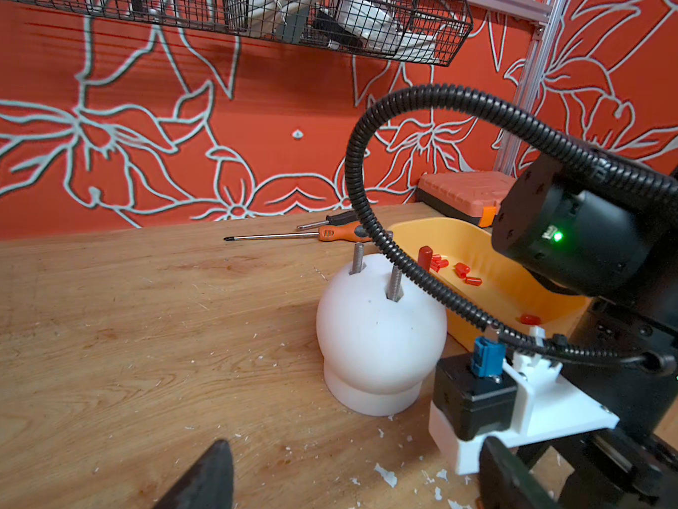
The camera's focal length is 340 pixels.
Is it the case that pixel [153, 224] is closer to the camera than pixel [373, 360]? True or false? false
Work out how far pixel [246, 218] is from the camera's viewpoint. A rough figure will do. 61 centimeters
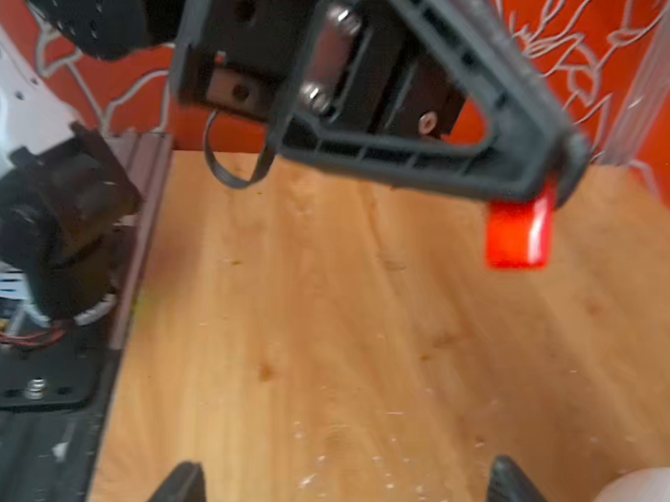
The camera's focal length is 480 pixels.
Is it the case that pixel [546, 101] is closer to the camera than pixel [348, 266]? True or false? true
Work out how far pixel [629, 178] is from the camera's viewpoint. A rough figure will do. 76 centimeters
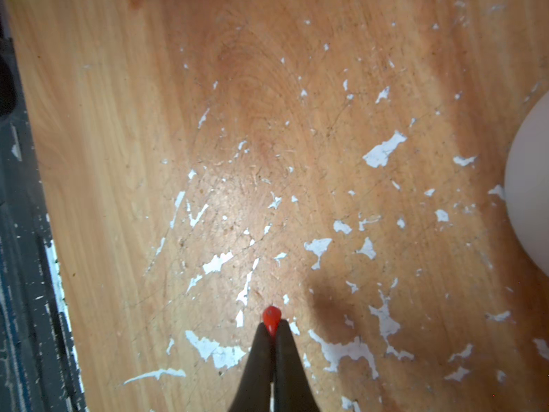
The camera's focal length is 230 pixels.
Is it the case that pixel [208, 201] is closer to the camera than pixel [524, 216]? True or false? false
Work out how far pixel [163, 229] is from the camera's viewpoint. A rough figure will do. 15 centimeters
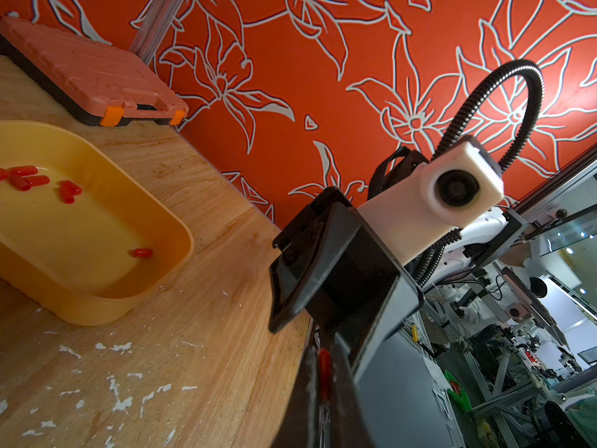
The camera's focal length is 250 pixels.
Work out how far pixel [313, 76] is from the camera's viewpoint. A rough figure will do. 65 centimeters
